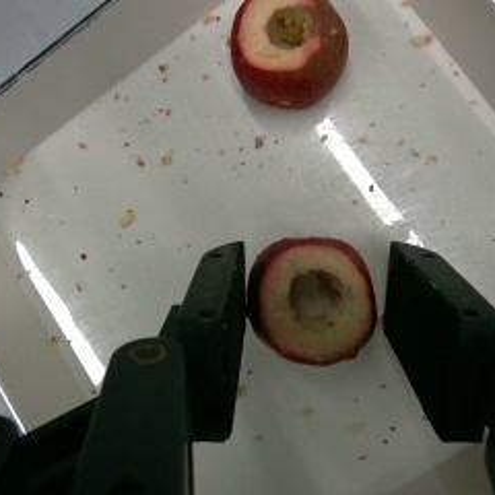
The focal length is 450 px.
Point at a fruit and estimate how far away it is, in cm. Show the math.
Pixel: (289, 36)
Opposite edges: (232, 54), (347, 54)
Span in pixels = 347 − 232 = 115 px
Physical span ≈ 2.8 cm
Depth = focal length × physical span ÷ span in pixels = 450 × 2.8 ÷ 115 = 11.0 cm
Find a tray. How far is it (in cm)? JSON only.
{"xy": [116, 168], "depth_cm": 12.7}
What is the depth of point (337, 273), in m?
0.097
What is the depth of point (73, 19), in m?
0.135
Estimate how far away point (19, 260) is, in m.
0.130
